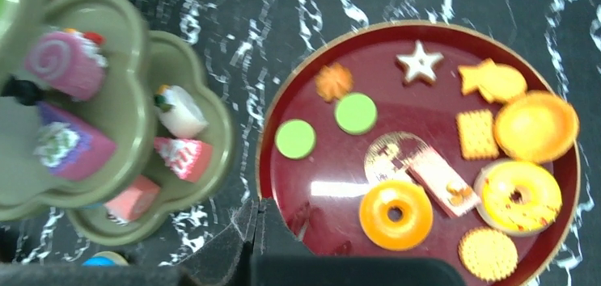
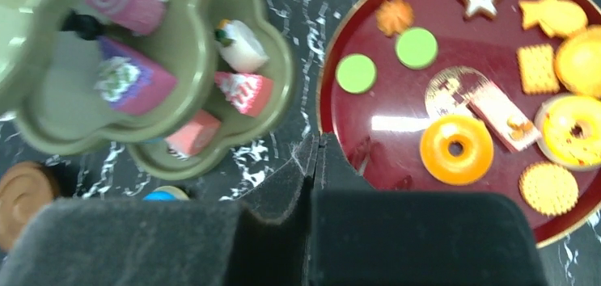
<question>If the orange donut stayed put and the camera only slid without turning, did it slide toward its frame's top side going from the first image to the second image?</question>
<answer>No.</answer>
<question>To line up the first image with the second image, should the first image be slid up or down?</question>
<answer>Up.</answer>
